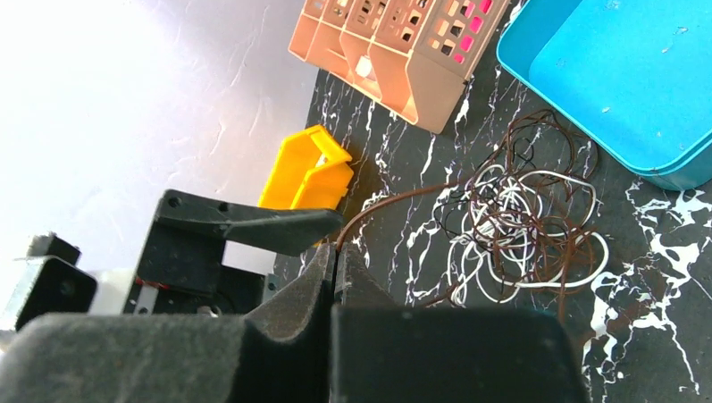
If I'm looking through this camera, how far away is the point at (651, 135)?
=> 28.5 centimetres
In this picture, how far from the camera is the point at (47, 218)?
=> 58.6 centimetres
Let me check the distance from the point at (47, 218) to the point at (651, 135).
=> 75.6 centimetres
